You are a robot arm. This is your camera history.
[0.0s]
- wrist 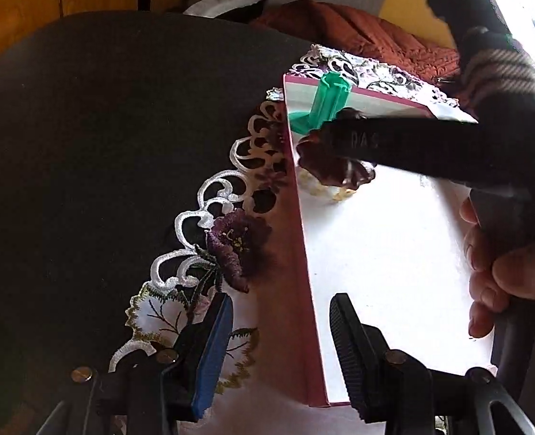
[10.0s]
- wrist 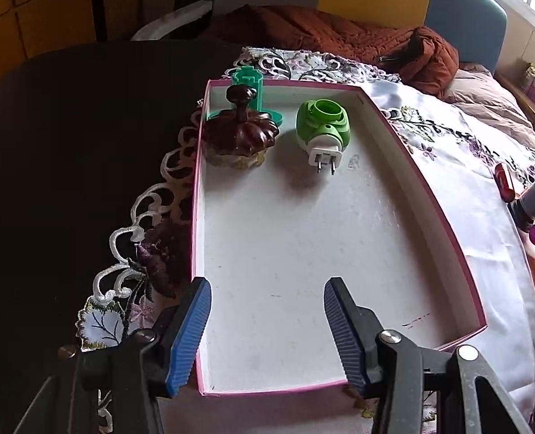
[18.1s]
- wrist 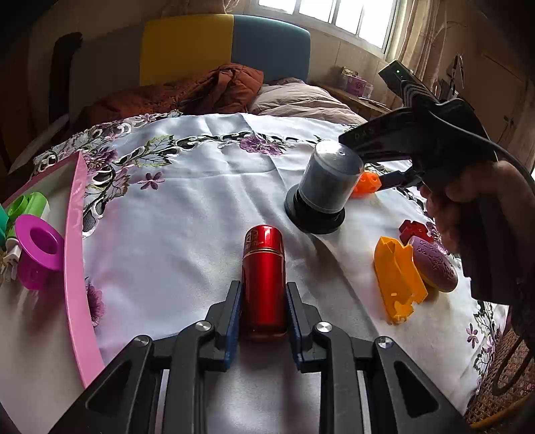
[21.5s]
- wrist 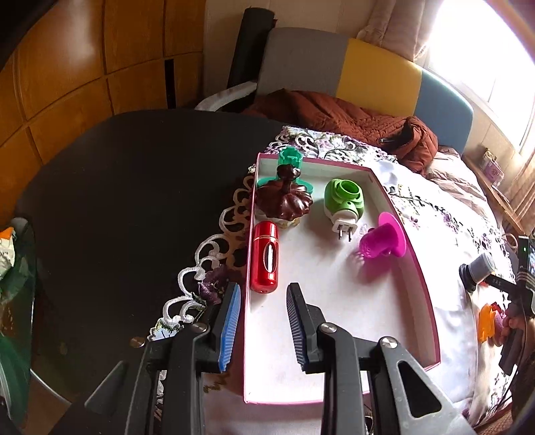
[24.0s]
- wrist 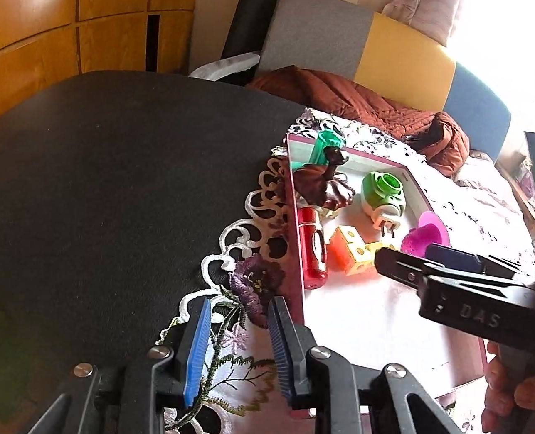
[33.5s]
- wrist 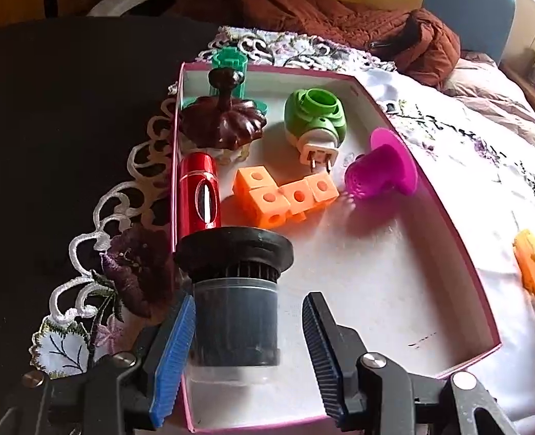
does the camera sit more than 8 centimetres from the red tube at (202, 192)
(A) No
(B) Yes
B
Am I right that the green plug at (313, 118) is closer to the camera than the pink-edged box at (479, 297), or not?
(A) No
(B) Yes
A
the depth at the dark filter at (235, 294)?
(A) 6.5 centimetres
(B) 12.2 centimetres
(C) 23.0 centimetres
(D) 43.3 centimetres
B
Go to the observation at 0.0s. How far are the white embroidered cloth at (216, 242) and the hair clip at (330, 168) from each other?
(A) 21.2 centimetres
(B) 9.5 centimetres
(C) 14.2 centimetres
B
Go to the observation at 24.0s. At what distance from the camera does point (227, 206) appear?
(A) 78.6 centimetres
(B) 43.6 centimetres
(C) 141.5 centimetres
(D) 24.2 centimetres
D
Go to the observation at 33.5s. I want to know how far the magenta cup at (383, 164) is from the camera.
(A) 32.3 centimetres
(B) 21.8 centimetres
B
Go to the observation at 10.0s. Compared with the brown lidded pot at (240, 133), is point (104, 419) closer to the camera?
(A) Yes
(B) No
A
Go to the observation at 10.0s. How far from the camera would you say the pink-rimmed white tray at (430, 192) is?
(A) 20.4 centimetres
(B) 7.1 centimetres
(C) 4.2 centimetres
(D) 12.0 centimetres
A
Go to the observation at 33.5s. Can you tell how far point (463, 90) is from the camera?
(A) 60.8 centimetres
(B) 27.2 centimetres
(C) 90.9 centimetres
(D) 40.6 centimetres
A
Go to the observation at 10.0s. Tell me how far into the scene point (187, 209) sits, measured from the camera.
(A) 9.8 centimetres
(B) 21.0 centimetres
B
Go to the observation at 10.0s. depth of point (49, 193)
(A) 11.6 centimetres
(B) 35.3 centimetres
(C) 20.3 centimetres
C
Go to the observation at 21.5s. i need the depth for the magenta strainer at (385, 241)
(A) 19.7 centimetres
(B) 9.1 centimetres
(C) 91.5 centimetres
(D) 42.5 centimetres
A
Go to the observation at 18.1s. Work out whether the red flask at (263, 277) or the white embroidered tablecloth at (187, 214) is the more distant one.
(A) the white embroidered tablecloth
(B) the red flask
A
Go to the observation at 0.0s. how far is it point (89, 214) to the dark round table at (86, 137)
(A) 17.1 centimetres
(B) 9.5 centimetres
B
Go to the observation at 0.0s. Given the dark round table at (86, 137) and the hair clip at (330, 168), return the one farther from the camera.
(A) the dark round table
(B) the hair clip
A
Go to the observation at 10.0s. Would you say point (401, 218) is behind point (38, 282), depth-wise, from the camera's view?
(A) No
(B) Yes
B
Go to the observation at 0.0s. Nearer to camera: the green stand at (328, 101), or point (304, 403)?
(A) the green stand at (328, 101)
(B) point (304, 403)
B
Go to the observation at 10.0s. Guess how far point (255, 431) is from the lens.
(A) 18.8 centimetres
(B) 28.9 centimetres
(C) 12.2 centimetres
C
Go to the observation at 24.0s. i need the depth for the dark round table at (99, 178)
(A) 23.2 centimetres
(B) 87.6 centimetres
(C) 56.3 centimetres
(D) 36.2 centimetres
A
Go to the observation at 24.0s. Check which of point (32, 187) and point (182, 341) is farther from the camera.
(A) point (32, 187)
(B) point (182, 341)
A
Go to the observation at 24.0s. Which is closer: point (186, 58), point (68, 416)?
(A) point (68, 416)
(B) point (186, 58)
A
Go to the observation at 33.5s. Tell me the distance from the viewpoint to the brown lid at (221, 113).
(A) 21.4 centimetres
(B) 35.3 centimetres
A
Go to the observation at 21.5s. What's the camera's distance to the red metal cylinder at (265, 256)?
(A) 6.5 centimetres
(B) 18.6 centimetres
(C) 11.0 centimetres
B
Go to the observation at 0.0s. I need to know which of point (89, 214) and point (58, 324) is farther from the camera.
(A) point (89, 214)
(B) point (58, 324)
A
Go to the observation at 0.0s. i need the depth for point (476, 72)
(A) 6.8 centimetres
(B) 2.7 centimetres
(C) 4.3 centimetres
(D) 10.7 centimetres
A
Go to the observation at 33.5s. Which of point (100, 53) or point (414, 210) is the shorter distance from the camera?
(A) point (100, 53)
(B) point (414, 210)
B
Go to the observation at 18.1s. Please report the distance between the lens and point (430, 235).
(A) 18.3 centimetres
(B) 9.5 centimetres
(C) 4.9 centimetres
A
